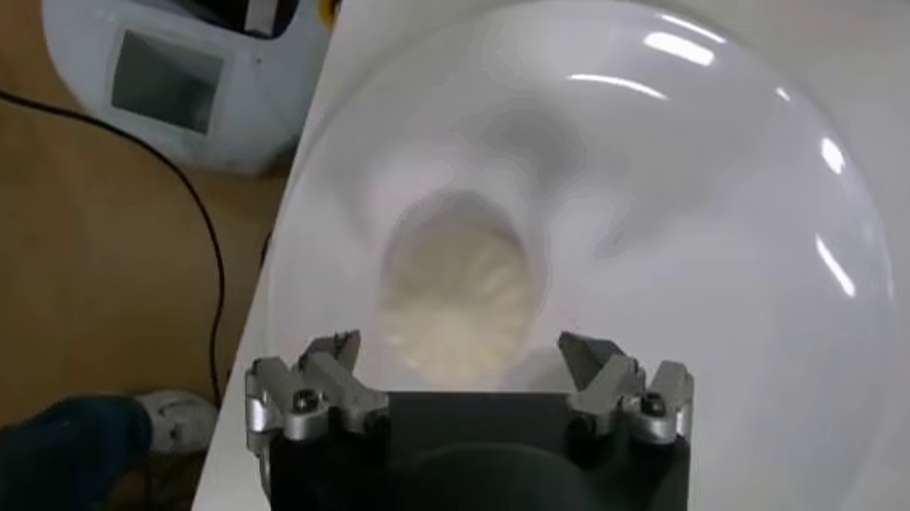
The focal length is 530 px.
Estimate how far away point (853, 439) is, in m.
0.270
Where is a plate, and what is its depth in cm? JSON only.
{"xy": [585, 112], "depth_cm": 28.5}
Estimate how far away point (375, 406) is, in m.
0.148
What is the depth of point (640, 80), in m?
0.280
